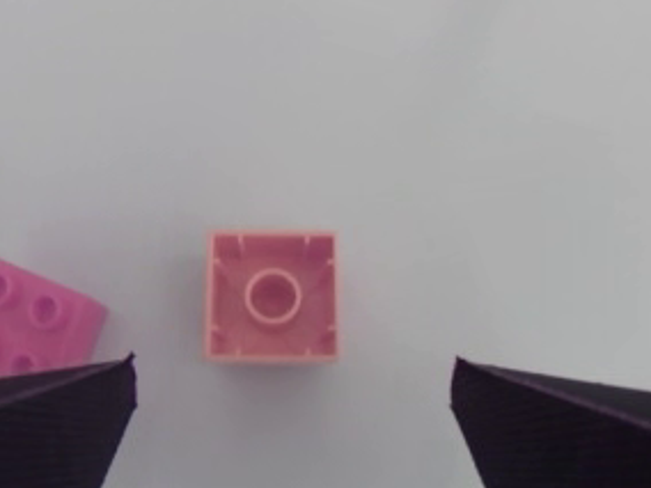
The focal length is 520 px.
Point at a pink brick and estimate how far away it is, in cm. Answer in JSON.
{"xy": [271, 266], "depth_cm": 12.7}
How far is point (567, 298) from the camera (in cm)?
14.7
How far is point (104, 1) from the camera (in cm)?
17.2
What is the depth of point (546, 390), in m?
0.07
